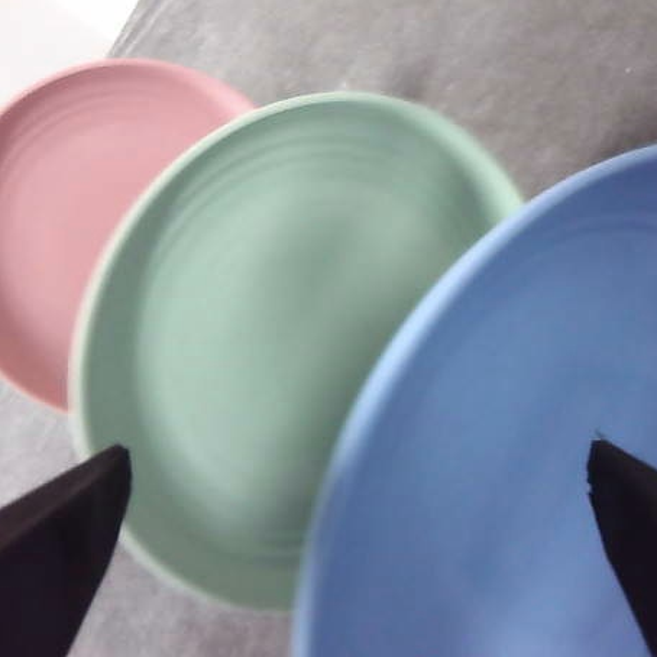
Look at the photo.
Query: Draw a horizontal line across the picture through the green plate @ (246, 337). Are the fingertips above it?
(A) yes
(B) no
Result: (B)
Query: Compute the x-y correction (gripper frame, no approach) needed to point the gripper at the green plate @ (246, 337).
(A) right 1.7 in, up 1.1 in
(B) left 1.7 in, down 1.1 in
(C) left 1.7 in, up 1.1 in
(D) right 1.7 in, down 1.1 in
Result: (B)
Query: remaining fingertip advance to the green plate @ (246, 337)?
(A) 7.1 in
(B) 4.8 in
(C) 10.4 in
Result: (B)
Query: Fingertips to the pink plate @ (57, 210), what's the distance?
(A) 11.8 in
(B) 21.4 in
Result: (A)
